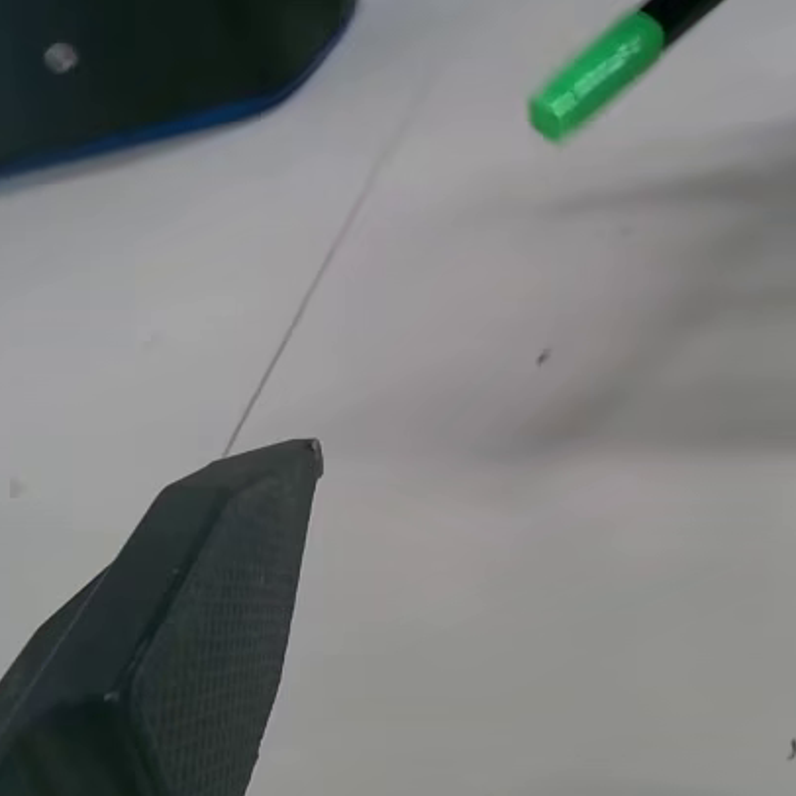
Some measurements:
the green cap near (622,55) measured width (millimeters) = 11
